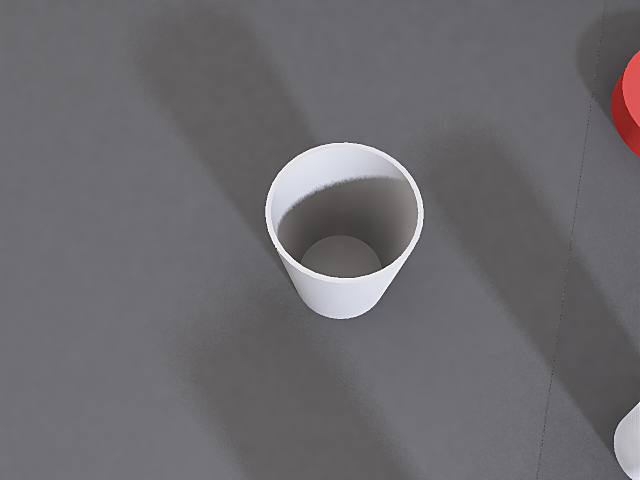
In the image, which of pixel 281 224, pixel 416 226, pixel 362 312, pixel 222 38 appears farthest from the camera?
pixel 222 38

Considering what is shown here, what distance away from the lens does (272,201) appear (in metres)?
0.426

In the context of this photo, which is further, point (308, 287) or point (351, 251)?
point (351, 251)

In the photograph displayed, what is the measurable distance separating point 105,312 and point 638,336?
1.139 feet

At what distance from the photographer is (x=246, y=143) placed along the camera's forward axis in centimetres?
55.4

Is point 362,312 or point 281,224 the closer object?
point 281,224

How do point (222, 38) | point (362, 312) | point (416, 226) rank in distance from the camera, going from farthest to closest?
point (222, 38), point (362, 312), point (416, 226)

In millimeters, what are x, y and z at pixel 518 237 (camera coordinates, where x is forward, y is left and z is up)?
(521, -136, 2)

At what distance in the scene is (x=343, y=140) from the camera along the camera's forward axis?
55.5cm

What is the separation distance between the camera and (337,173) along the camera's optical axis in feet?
1.511

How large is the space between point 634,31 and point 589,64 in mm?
51

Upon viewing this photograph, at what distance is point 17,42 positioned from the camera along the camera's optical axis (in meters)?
0.593

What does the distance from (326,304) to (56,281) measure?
18.7 cm

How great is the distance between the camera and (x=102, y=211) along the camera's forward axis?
530mm

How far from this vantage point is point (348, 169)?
45.7 cm

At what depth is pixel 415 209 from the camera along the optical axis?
1.404 feet

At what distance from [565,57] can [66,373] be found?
0.430 meters

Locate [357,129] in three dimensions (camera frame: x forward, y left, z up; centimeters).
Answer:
(55.9, -2.8, 8.1)

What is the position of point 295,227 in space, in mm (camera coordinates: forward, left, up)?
(479, 15, 8)

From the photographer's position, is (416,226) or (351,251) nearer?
(416,226)

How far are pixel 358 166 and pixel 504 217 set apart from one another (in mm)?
132

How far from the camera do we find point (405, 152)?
1.805 ft

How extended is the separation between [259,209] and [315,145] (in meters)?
0.065
